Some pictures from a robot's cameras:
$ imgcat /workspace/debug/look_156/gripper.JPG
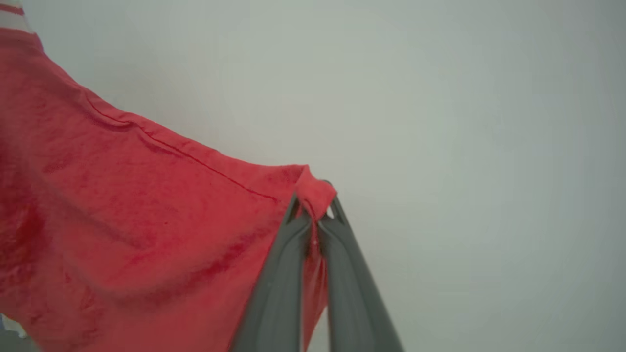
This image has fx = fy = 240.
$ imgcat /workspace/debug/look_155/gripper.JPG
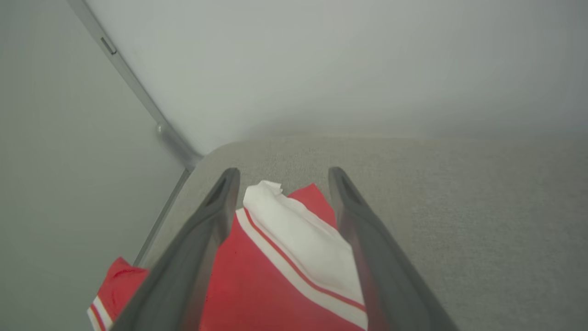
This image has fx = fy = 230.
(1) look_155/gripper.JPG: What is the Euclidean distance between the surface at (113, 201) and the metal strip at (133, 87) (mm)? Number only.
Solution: 268
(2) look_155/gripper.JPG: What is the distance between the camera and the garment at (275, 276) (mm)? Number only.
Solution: 177
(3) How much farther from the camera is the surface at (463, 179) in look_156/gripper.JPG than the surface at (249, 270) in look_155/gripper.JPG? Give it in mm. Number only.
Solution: 88
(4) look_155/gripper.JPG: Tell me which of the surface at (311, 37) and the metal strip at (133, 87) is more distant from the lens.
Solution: metal strip at (133, 87)
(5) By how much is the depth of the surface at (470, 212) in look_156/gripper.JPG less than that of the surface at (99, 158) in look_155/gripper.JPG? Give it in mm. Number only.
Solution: 197
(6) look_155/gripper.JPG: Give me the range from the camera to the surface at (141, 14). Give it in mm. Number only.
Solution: 419
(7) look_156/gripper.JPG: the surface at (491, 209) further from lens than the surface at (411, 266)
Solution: nope
